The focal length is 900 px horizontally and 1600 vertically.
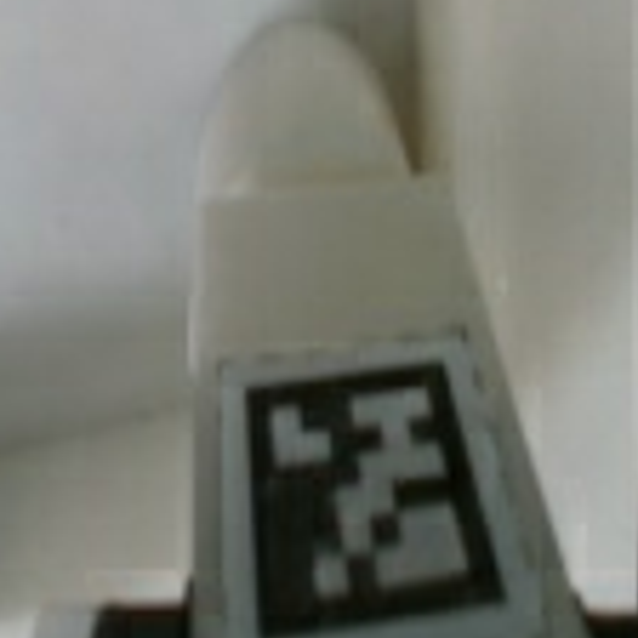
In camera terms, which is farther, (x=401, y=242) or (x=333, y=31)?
(x=333, y=31)

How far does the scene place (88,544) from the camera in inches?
5.17

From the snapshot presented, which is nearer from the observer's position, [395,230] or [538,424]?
[395,230]

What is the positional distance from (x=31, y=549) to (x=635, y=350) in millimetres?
86

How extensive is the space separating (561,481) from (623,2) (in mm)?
40

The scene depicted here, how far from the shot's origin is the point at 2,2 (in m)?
0.126

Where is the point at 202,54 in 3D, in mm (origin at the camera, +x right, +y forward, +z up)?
(-17, 130, 22)

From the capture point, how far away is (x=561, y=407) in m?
0.123

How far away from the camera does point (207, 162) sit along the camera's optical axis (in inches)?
5.07

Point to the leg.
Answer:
(350, 367)

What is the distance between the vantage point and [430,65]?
12.4 cm

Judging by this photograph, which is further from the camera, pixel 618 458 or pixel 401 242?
pixel 618 458

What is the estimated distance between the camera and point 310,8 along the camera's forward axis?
0.130 metres

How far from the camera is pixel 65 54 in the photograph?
12.8 centimetres

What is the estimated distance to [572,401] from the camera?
4.85 inches

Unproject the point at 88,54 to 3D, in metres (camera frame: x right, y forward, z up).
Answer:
(-0.033, 0.129, 0.021)

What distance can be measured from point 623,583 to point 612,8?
51 millimetres
